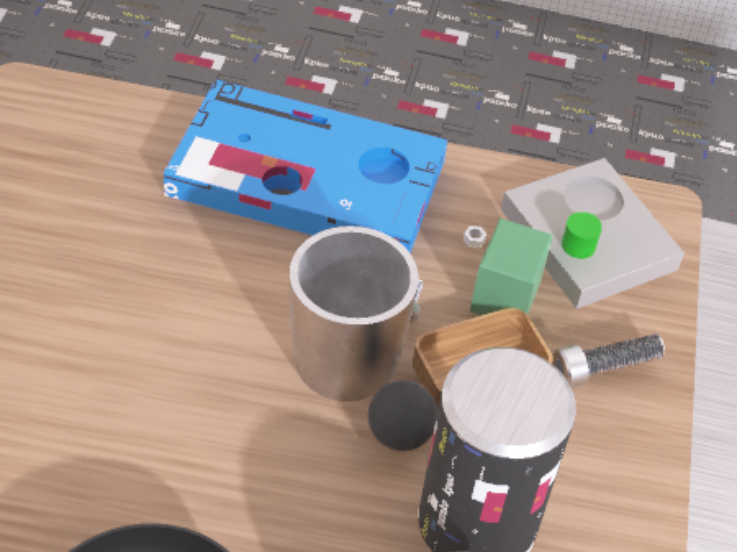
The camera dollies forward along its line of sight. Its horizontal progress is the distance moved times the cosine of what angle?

49 deg

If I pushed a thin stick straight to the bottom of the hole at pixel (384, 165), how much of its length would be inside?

1.1 centimeters

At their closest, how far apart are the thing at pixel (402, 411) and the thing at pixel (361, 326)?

0.9 centimeters

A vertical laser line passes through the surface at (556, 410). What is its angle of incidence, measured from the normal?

0 deg

